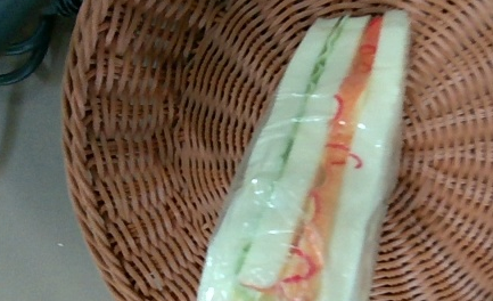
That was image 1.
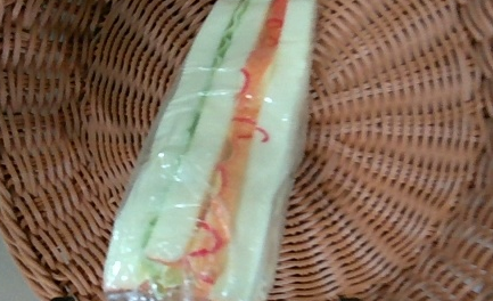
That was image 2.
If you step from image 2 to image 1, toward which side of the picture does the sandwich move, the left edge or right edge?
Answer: right edge
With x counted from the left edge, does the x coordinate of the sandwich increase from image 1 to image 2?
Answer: no
